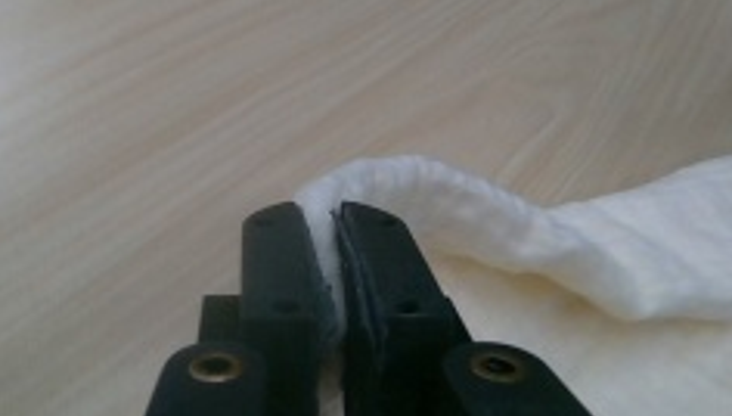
How far is point (175,48) from point (97,339) in millimetres? A rough figure will do.
=> approx. 131 millimetres
Camera distance of point (696,374) in millimetres? A rough figure will do.
=> approx. 210 millimetres
Find which of point (175,48) and point (110,197) lies farther from the camera.
=> point (175,48)
Between point (4,215) and point (206,147), which is at greater depth?
=> point (206,147)
